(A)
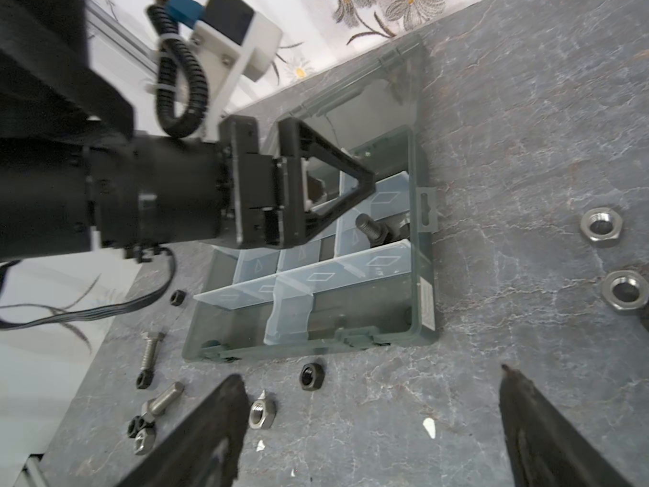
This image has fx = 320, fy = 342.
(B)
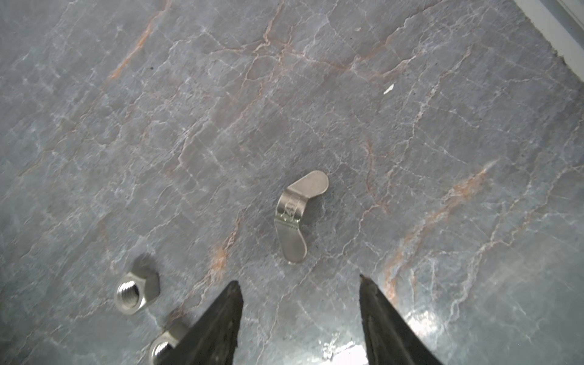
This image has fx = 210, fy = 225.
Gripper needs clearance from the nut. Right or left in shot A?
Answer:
left
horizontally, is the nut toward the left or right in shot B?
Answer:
left
